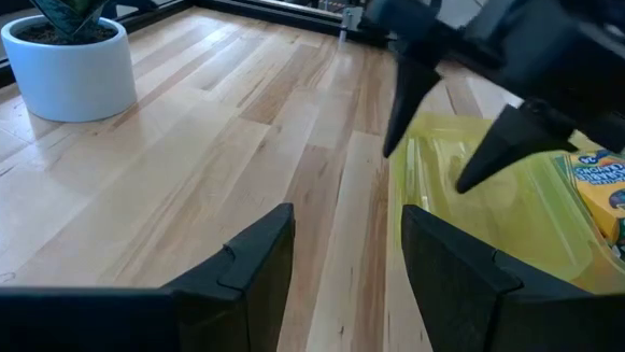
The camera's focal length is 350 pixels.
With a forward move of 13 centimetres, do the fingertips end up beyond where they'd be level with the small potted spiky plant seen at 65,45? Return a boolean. False
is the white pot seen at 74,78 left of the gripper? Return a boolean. True
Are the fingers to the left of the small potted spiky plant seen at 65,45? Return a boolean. False
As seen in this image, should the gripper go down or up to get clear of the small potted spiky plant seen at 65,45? Down
